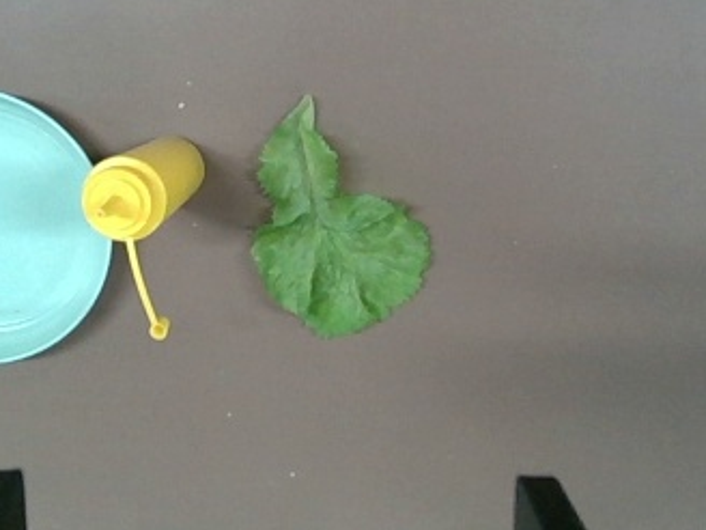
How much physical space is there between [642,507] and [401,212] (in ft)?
0.983

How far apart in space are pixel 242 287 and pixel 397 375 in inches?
5.23

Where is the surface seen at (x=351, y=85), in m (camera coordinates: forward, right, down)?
(0.577, -0.001, -0.126)

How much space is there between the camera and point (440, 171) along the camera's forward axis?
0.594 m

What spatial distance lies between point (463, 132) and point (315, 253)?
0.135 metres

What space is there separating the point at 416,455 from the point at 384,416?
40mm

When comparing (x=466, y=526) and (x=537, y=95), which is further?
(x=466, y=526)

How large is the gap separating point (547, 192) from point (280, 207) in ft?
0.627

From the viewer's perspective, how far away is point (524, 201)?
600mm

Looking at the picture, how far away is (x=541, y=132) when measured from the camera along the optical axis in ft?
1.925

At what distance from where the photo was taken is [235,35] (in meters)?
0.567

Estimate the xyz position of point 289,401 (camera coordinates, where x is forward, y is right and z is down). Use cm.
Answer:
(63.8, -4.8, 10.2)

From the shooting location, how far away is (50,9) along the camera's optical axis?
0.560 meters

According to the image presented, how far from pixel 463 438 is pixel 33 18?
0.438m

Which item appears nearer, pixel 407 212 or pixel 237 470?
pixel 407 212

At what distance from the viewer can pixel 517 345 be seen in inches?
24.68

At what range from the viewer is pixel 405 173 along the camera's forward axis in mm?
593

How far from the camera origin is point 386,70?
22.61 inches

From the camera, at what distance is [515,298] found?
617 millimetres

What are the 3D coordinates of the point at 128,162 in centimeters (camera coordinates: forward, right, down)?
(45.4, -12.4, -5.7)
